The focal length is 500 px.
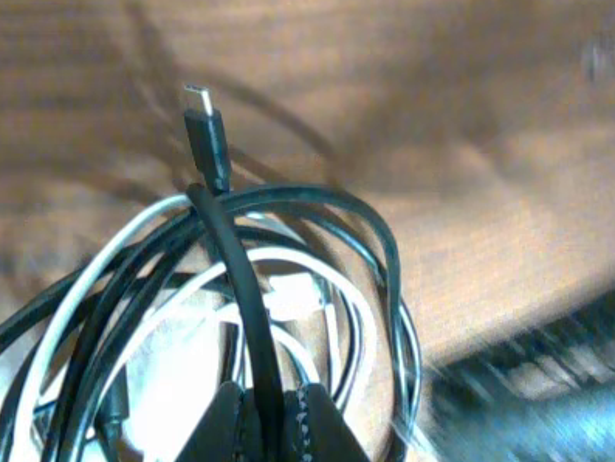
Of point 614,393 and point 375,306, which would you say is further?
point 375,306

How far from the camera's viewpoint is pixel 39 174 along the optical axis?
14.1cm

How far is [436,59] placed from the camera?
0.205 m

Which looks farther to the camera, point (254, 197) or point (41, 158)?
point (254, 197)

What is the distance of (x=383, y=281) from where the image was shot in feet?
0.655

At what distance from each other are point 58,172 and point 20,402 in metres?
0.065

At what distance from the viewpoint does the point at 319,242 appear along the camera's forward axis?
19.2cm

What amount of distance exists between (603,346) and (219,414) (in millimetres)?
75

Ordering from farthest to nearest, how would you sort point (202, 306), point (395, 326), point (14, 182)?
point (395, 326)
point (202, 306)
point (14, 182)

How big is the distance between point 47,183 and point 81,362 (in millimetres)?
52

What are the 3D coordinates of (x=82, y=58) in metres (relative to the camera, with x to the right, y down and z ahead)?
(-0.067, -0.051, 0.145)

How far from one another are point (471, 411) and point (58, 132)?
131 mm

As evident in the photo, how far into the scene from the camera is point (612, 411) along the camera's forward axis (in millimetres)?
93

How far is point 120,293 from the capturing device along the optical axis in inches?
5.61

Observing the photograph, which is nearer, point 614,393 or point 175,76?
point 614,393

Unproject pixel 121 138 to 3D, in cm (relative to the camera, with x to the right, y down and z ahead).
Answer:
(-5.7, -2.8, 15.1)

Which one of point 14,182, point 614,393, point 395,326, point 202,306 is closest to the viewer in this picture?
point 614,393

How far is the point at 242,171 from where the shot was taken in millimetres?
170

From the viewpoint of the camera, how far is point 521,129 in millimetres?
229

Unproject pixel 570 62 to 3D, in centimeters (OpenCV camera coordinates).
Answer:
(12.2, -7.8, 24.2)

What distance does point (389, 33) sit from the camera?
194mm

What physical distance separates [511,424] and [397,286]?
0.098m

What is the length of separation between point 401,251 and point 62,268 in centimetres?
12.4
